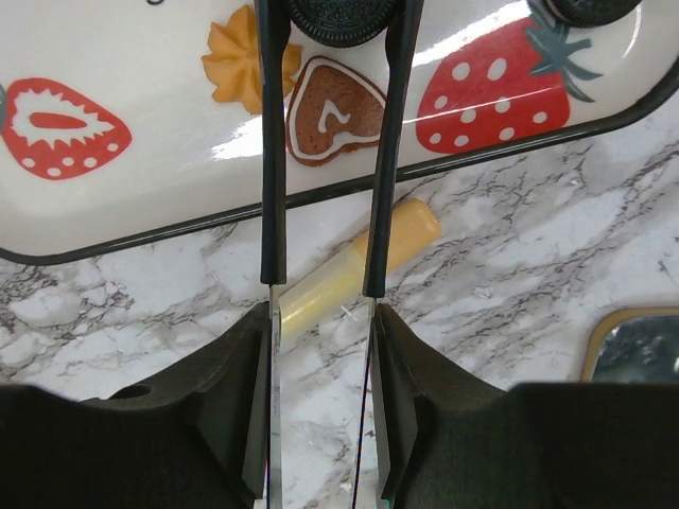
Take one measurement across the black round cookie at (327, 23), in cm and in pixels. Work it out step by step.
Physical span ≈ 3.1 cm
Edges: (294, 23), (388, 23)
Apparent span = 388 - 294 = 94 px
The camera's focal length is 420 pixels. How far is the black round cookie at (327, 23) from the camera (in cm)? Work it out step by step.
Depth = focal length · physical span / apparent span = 420 · 3.1 / 94 = 13.9 cm
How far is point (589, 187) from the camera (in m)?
0.211
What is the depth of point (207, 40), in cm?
18.4
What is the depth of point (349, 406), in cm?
25.4
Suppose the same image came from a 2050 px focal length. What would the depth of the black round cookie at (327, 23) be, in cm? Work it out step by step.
Depth = focal length · physical span / apparent span = 2050 · 3.1 / 94 = 67.6 cm
